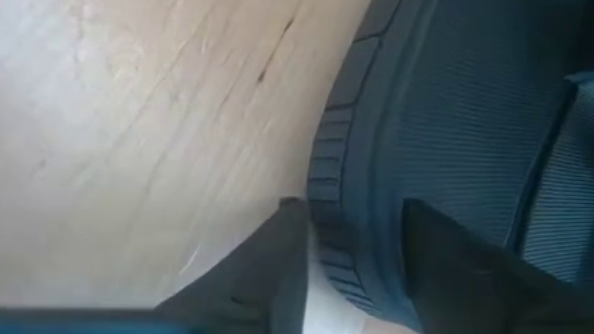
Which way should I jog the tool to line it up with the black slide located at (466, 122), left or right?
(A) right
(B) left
A
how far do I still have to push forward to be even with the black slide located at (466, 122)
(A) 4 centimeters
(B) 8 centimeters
A
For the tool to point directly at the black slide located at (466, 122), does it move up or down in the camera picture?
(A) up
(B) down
A
